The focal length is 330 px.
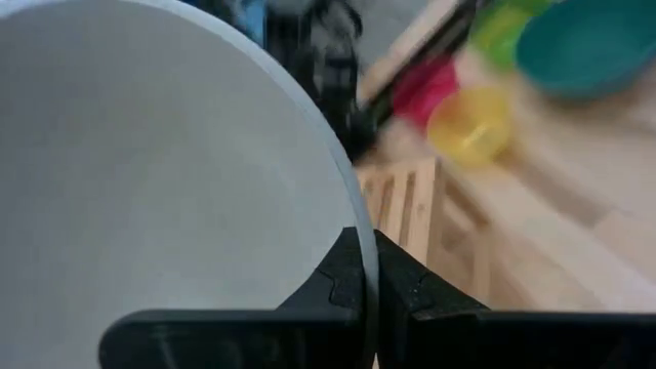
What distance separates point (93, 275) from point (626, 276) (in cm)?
44.2

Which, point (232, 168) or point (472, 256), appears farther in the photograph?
point (472, 256)

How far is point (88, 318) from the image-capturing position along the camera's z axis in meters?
0.14

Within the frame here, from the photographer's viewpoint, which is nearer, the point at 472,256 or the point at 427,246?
the point at 427,246

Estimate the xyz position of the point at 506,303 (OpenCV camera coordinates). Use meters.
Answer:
(0.204, 0.136, 0.386)

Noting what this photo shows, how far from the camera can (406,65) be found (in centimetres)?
68.2

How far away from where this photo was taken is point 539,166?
433 millimetres

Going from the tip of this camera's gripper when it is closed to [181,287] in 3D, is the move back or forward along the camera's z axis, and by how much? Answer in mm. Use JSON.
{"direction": "forward", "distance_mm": 31}

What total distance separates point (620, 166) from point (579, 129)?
69mm

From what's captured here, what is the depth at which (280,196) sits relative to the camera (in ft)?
0.40

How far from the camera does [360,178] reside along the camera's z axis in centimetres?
38.9

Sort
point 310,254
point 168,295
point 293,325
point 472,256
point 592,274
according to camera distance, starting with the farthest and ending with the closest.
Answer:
point 472,256, point 592,274, point 168,295, point 310,254, point 293,325

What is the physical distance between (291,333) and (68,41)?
0.411ft

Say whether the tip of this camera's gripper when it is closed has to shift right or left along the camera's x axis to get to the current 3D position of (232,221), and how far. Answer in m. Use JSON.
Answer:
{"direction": "left", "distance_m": 0.050}

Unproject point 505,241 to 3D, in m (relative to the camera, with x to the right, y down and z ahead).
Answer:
(0.220, 0.068, 0.419)

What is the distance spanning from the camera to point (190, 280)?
139 mm

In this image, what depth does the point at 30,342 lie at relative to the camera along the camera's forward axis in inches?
5.30

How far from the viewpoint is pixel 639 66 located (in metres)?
0.36

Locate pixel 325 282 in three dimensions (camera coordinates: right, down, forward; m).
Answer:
(-0.001, 0.020, 0.069)

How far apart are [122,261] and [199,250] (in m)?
0.04

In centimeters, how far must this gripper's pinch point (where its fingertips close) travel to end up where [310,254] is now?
2.2

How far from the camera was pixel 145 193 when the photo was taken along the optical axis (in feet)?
0.45

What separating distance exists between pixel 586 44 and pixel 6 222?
0.60m

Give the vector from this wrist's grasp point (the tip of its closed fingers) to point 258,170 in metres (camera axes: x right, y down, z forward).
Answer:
(-0.037, -0.025, 0.013)

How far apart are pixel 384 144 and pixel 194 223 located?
542 mm

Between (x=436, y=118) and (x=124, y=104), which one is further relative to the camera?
(x=436, y=118)

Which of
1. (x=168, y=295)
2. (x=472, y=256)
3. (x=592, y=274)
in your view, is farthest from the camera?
(x=472, y=256)
